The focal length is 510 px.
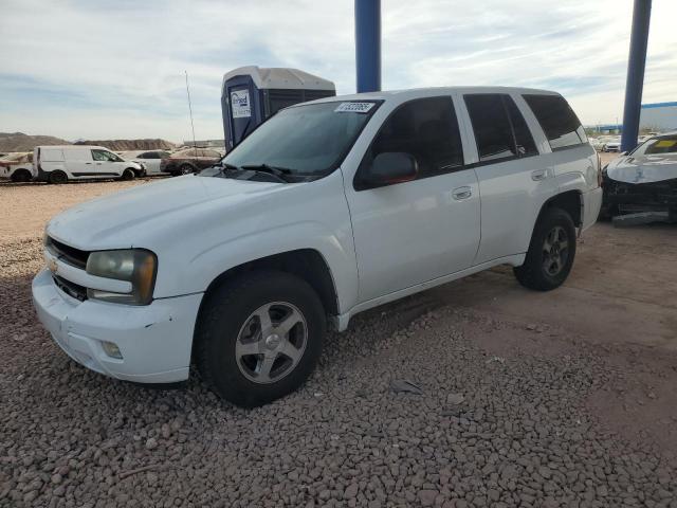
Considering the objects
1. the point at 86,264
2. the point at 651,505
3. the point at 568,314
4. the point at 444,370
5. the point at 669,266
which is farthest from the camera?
the point at 669,266

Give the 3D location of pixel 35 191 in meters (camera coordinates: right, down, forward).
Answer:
(-9.91, -2.06, 16.72)

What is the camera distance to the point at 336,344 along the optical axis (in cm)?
368

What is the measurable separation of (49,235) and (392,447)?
2.33 meters

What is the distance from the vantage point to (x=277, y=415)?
2.80 meters

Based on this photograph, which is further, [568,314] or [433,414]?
[568,314]

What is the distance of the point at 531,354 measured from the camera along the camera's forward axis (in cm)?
342

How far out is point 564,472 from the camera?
2.27m

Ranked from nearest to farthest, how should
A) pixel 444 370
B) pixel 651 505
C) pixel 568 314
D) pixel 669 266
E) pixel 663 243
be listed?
pixel 651 505 < pixel 444 370 < pixel 568 314 < pixel 669 266 < pixel 663 243

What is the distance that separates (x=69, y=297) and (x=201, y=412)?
3.12 ft

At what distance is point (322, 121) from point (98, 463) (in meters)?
2.46

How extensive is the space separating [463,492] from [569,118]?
3.82 m

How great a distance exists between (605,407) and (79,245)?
2894 mm

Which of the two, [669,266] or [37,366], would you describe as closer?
[37,366]

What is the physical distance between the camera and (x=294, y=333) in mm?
2973

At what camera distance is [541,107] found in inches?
175

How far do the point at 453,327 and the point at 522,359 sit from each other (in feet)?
2.15

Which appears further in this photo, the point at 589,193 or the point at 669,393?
the point at 589,193

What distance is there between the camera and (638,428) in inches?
101

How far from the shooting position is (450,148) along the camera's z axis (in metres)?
3.62

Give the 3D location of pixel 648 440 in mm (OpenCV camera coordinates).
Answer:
(1497, 900, 2467)

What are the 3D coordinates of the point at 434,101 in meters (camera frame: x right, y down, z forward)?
(0.68, -1.09, 3.64)

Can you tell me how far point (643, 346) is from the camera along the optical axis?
3502 mm
